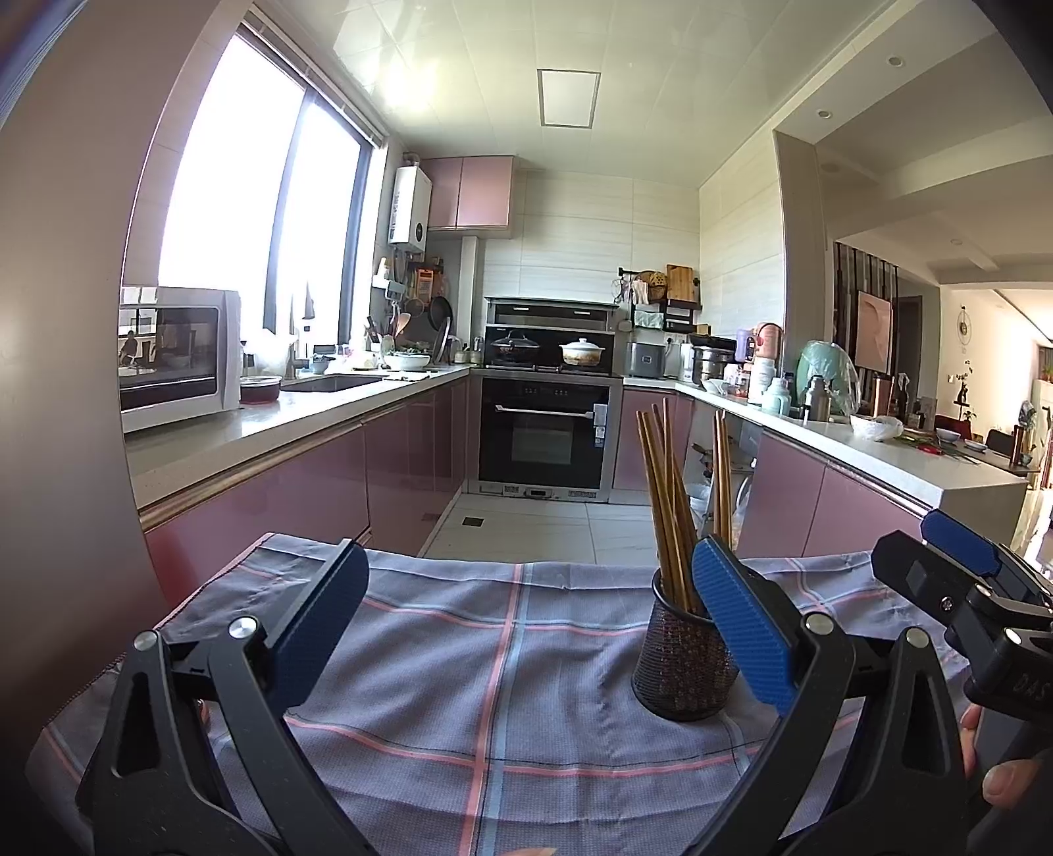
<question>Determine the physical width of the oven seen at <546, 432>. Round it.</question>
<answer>82 cm.</answer>
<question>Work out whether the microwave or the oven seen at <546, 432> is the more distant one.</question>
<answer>The oven.</answer>
